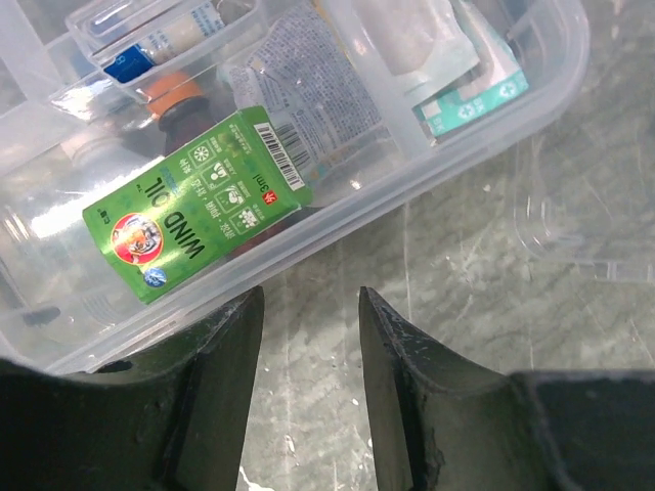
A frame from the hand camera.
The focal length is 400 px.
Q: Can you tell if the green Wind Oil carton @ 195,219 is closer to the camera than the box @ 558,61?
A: Yep
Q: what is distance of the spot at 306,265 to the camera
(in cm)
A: Looking through the camera, the spot at 306,265 is about 24.2cm away.
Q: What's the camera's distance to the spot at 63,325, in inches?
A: From the viewpoint of this photo, the spot at 63,325 is 9.6in away.
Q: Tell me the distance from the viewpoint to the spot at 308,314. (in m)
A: The spot at 308,314 appears at a camera distance of 0.244m.
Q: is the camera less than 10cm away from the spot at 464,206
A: Nope
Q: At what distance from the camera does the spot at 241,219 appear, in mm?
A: The spot at 241,219 is at a depth of 169mm.
